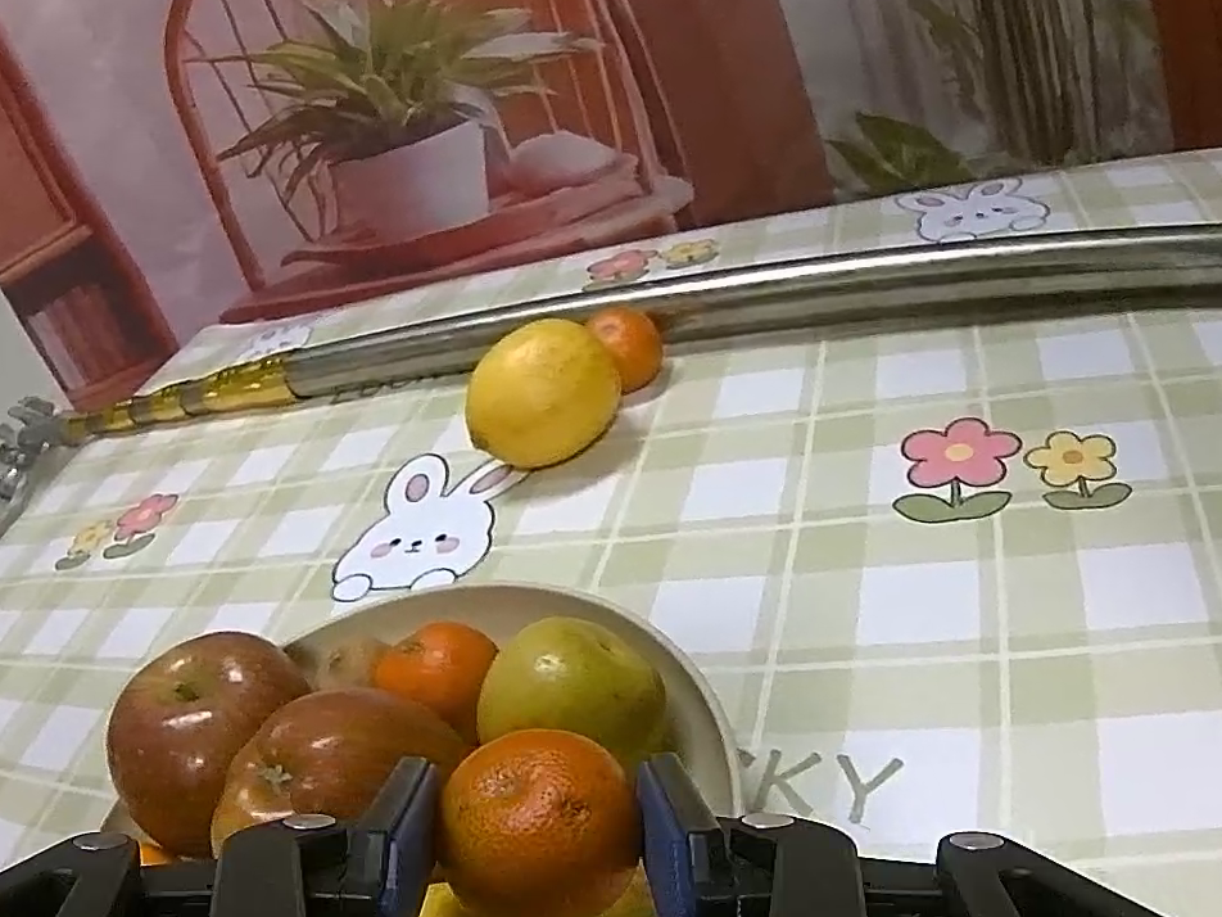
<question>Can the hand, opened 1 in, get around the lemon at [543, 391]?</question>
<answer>No</answer>
